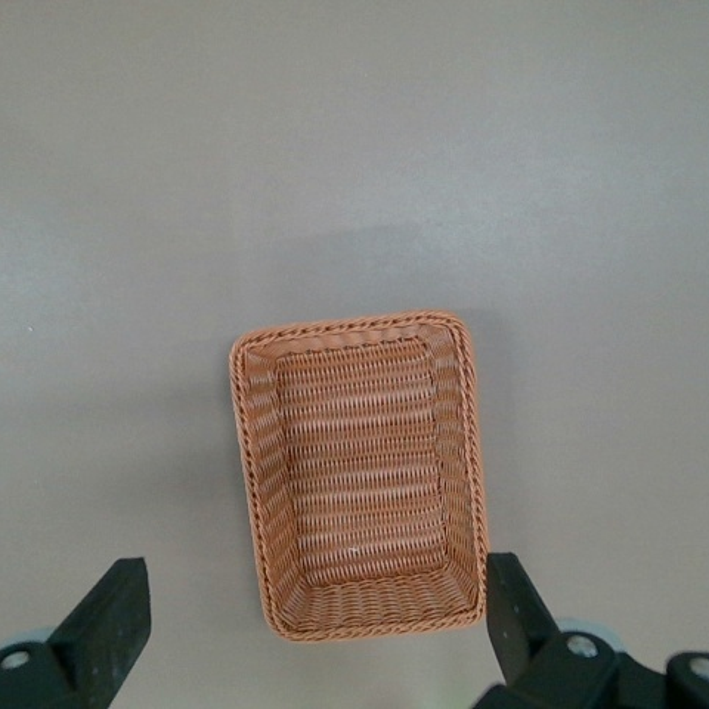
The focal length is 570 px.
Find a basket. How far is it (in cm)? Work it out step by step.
Position in the image: (358, 409)
Endpoints: (346, 321), (381, 634)
Size in pixels = √((381 − 346)² + (634 − 321)²) = 315 px
Actual size ≈ 33.3 cm
Depth = focal length × actual size ÷ size in pixels = 570 × 33.3 ÷ 315 = 60.3 cm
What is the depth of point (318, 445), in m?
0.65
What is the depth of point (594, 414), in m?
0.63
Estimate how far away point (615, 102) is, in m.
0.59
